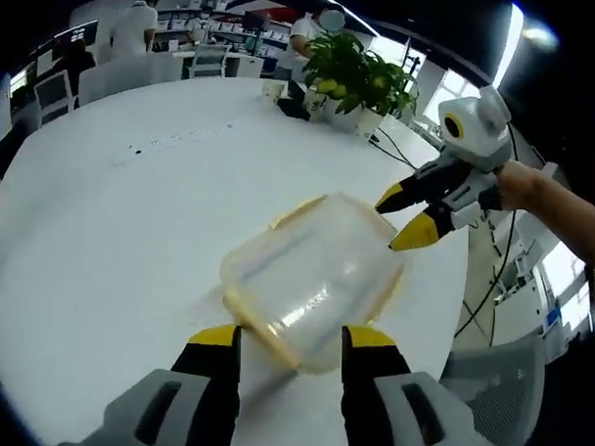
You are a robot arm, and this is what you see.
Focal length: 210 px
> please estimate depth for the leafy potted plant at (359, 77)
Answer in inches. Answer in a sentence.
Looking through the camera, the leafy potted plant at (359, 77) is about 18.0in away.
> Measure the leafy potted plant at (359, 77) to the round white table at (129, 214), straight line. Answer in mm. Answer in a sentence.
The distance separating the leafy potted plant at (359, 77) and the round white table at (129, 214) is roughly 611mm.
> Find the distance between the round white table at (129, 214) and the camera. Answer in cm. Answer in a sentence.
The round white table at (129, 214) has a depth from the camera of 19.7cm.
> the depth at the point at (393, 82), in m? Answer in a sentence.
Seen from the camera, the point at (393, 82) lies at a depth of 0.431m.
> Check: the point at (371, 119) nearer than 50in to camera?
yes
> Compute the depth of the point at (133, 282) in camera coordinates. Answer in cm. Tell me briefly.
The point at (133, 282) is at a depth of 15.3cm.
